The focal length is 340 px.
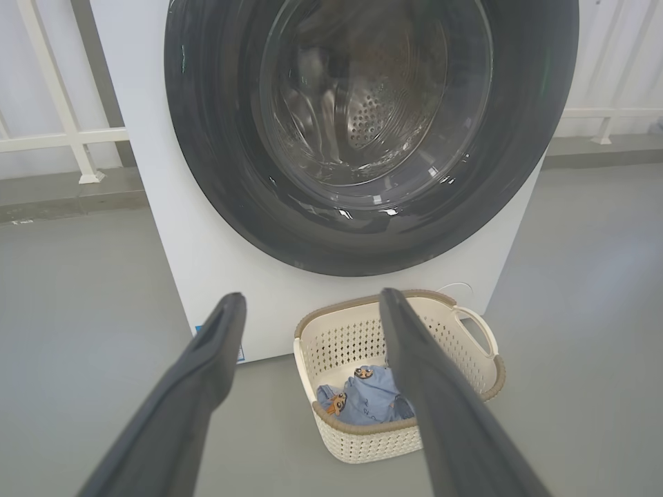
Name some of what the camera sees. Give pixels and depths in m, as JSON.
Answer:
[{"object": "door", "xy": [204, 159], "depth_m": 0.369}]

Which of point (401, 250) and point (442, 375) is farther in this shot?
point (401, 250)

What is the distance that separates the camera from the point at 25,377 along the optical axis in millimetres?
585

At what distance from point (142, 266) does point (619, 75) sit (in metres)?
1.899

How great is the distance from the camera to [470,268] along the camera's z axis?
62.8 cm

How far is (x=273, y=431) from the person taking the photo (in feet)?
1.727

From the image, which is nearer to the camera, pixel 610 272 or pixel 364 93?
pixel 364 93

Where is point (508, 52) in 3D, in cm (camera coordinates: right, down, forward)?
(20.9, -23.3, 39.7)

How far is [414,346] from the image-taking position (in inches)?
3.43

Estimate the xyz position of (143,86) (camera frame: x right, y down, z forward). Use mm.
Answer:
(-194, -167, 336)

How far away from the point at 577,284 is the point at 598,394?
1.091 feet

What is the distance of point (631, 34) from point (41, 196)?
219.4 centimetres

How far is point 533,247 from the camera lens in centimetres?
97.1

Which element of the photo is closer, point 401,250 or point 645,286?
point 401,250

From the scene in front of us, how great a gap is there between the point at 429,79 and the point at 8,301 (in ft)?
3.265

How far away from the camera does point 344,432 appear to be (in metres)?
0.404

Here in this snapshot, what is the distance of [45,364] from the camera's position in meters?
0.610

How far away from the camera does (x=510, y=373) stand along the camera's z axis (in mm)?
627
